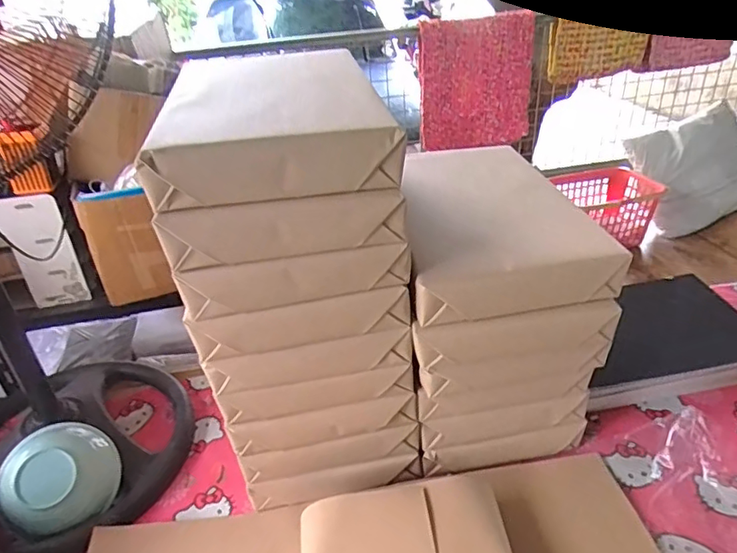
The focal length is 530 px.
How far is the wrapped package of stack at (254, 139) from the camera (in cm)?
66.5
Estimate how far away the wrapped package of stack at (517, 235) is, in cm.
77.5
